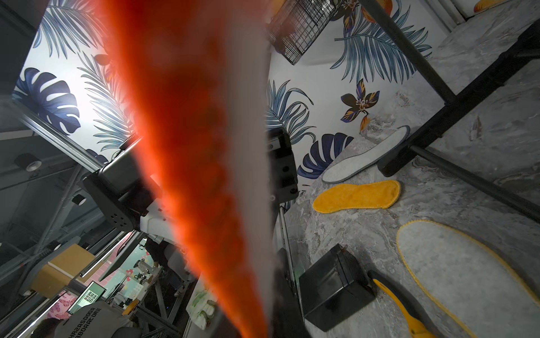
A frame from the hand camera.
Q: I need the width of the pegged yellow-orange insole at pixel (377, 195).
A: 5.5 cm
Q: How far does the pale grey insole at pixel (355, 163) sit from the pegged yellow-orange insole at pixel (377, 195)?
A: 14.4 cm
